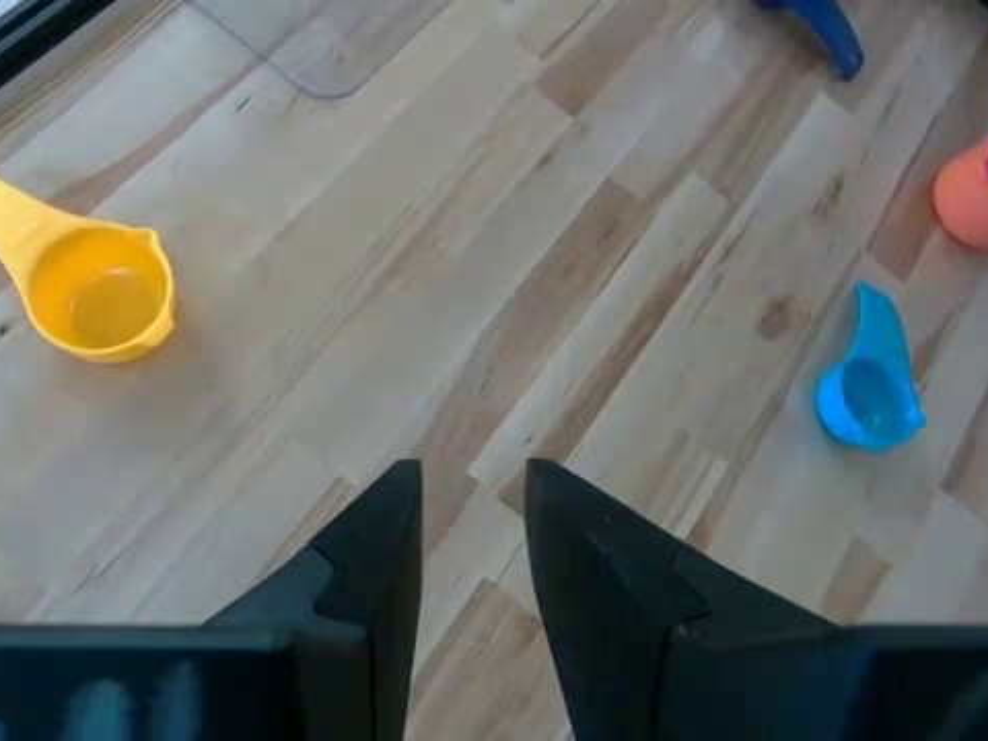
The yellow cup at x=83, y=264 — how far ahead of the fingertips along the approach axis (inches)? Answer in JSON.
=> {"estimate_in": 10.5}
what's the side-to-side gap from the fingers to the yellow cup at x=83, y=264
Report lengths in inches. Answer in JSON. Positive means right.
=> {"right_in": -7.7}
